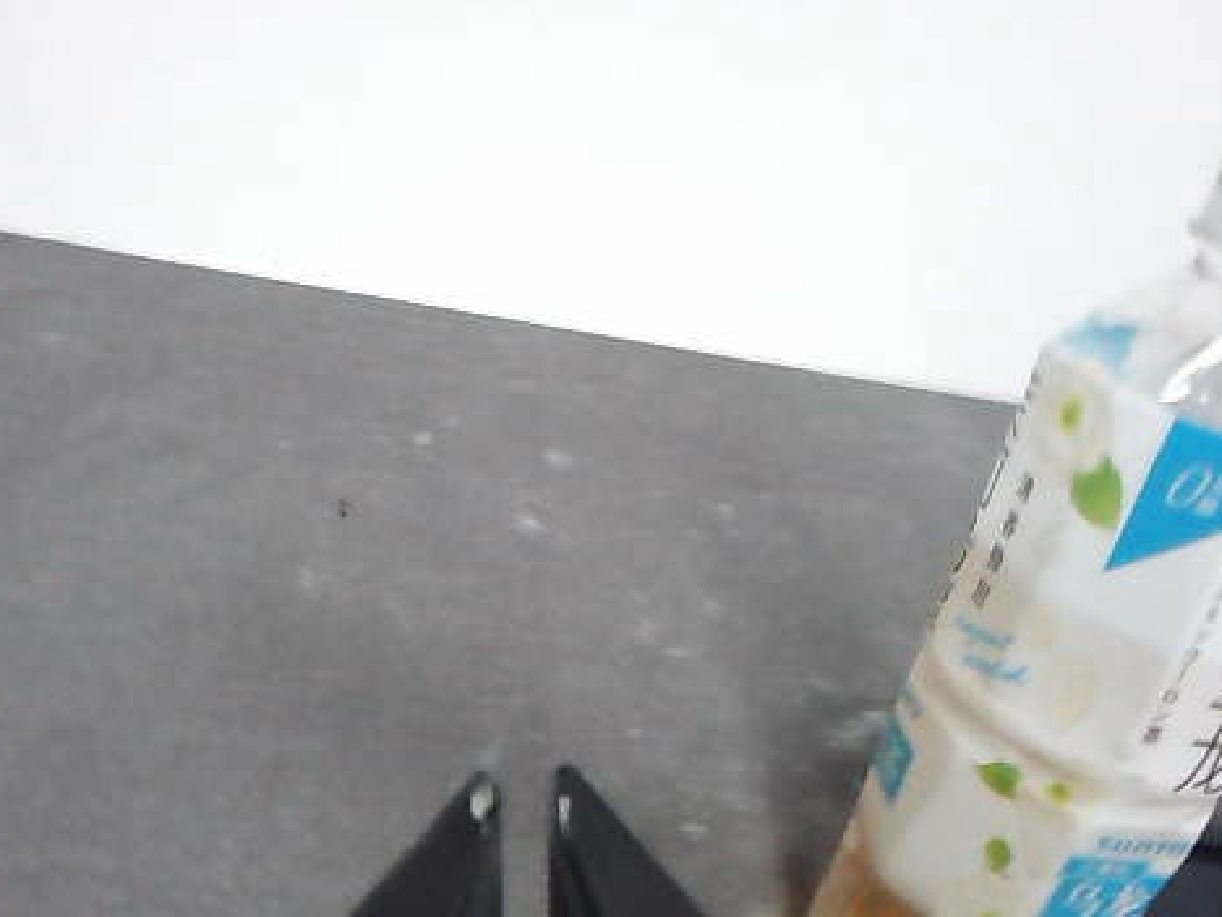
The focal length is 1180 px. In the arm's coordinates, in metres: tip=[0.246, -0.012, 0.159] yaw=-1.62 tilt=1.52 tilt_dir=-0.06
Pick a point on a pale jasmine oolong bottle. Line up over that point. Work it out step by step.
Pale jasmine oolong bottle: pixel (1100, 675)
Where the gripper would land: below the image
Offset right in the image ~ 0.105 m
Offset up in the image ~ 0.082 m
Image right, in the arm's axes = (cos(yaw), sin(yaw)) = (cos(-1.62), sin(-1.62)) = (-0.049, -0.999)
Image up, in the arm's axes = (-sin(yaw), cos(yaw)) = (0.999, -0.049)
Move = offset right * image right + offset up * image up = 0.105 * (-0.049, -0.999) + 0.082 * (0.999, -0.049) = (0.077, -0.109) m
Target = tip + move = (0.246, -0.012) + (0.077, -0.109) = (0.323, -0.121) m
Length of the move = sqrt(0.077**2 + (-0.109)**2) = 0.133 m
Lined up before the move (within 0.02 m)? 0.133 >= 0.02, so no
